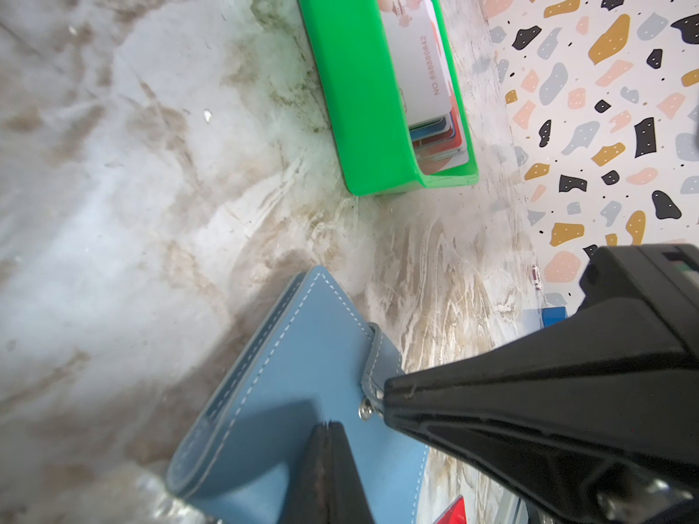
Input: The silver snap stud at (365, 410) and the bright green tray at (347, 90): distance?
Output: about 0.125 m
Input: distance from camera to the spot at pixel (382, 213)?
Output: about 0.174 m
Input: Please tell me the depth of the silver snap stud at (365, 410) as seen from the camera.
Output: about 0.103 m
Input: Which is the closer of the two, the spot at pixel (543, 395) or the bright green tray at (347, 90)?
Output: the spot at pixel (543, 395)
